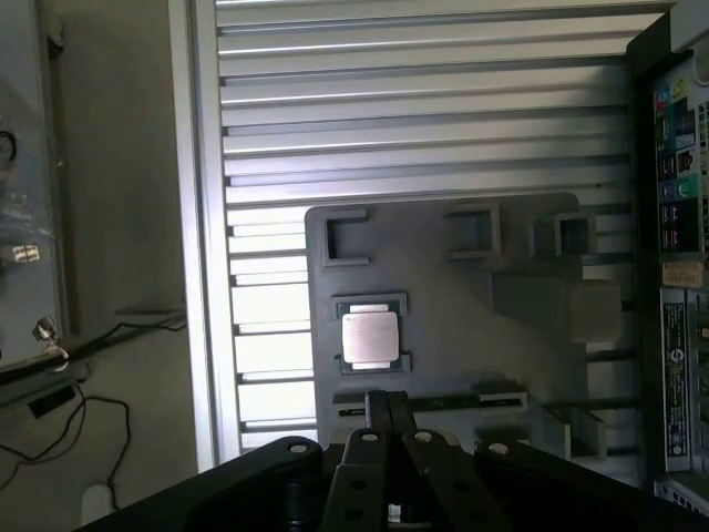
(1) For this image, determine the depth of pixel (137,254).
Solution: Its depth is about 45.8 inches.
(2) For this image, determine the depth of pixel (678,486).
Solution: Its depth is about 12.6 inches.
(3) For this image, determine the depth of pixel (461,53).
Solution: Its depth is about 13.6 inches.
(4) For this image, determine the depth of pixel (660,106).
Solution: Its depth is about 12.5 inches.
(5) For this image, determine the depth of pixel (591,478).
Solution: Its depth is about 3.6 inches.
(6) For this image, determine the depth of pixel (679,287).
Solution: Its depth is about 12.3 inches.
